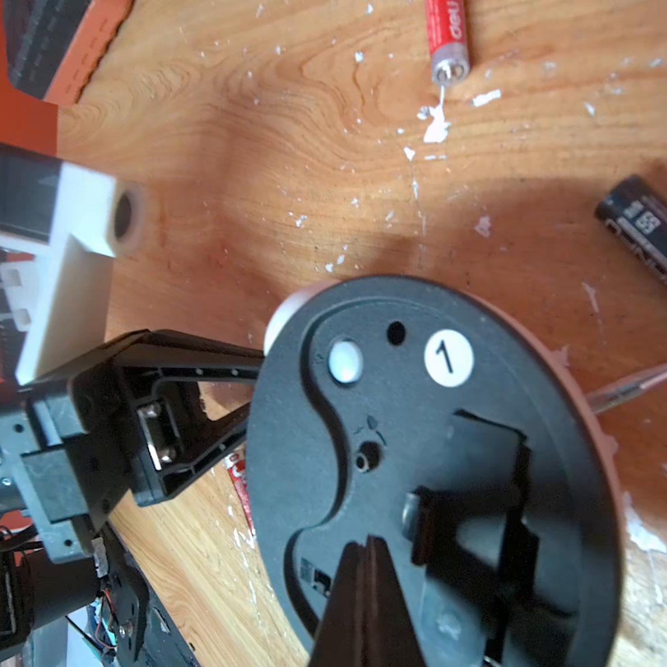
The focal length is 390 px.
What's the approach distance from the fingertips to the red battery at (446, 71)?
About 11 cm.

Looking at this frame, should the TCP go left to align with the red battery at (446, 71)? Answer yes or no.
No.

